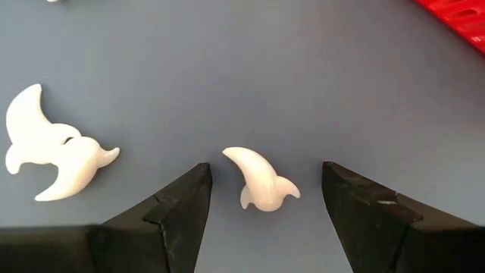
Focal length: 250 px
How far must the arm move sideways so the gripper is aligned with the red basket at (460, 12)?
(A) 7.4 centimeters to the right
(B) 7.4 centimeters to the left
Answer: (A)
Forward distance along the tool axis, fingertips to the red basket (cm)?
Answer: 1.0 centimeters
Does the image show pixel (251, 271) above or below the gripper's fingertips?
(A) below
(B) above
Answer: (A)
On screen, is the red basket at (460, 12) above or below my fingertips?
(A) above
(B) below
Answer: (A)
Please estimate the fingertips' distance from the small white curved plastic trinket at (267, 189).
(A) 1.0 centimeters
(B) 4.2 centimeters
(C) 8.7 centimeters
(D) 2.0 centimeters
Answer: (A)
